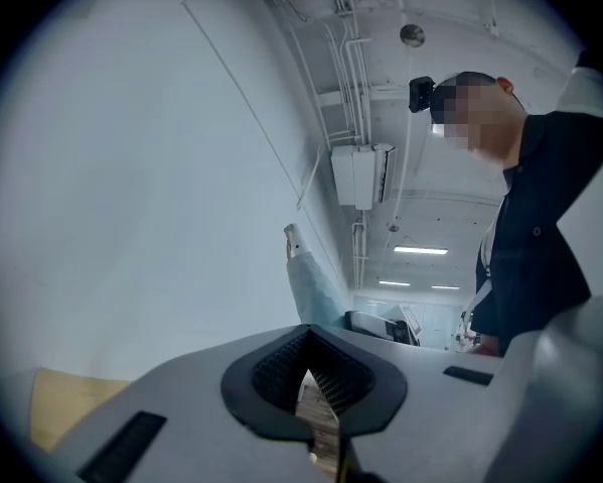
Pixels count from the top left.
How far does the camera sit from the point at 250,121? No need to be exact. 76 centimetres
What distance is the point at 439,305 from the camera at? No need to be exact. 468 centimetres
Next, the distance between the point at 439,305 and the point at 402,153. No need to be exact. 643 centimetres
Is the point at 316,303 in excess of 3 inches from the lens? yes
